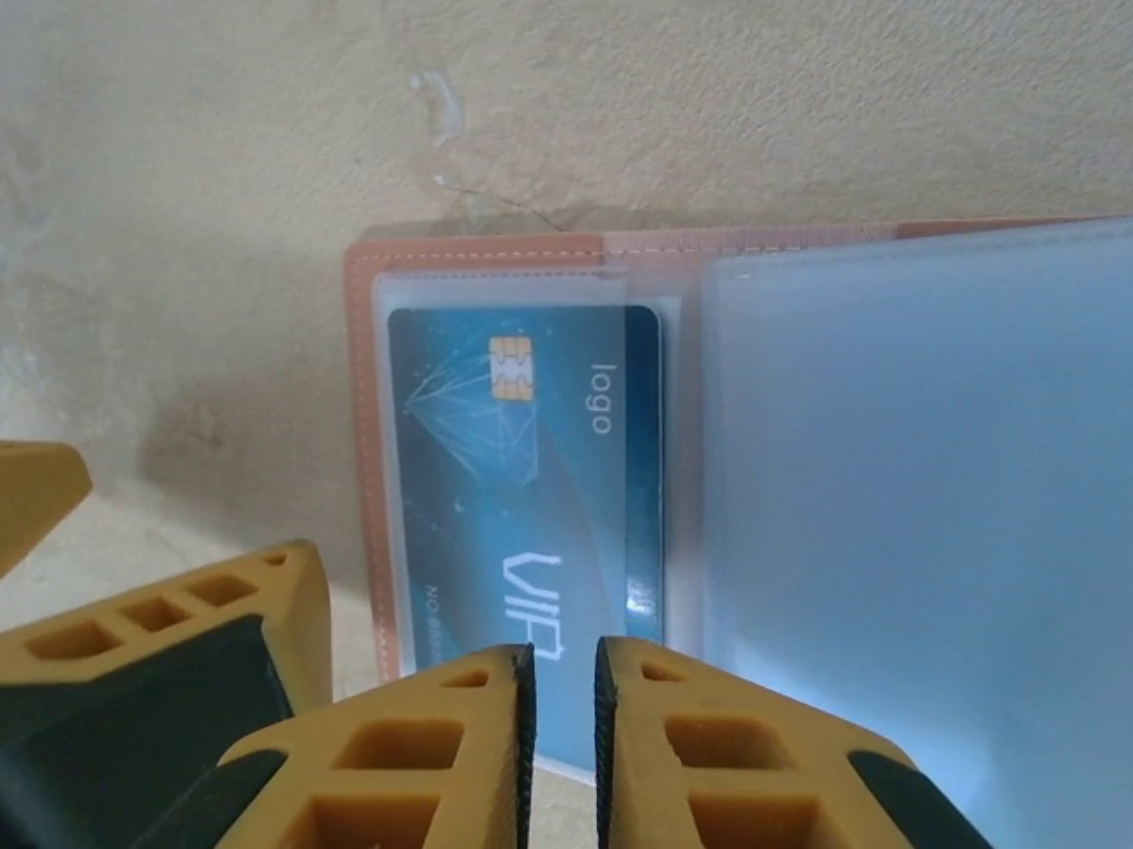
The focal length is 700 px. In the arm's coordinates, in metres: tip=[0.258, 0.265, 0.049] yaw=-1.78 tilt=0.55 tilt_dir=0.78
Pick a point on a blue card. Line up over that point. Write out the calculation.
Blue card: at (531, 478)
Going straight down, the gripper lands at: (648, 589)
Gap right in the picture: about -0.022 m
Gap up in the picture: about 0.018 m
Picture right, in the arm's axes = (cos(yaw), sin(yaw)) = (cos(-1.78), sin(-1.78)) = (-0.208, -0.978)
Picture up, in the arm's axes = (-sin(yaw), cos(yaw)) = (0.978, -0.208)
Move = gap right * picture right + gap up * picture up = -0.022 * (-0.208, -0.978) + 0.018 * (0.978, -0.208) = (0.022, 0.018) m
New position = tip + move = (0.258, 0.265) + (0.022, 0.018) = (0.280, 0.283) m
Distance to move = sqrt(0.022^2 + 0.018^2) = 0.028 m
Already lined up (within 0.02 m)? 0.028 >= 0.02, so no
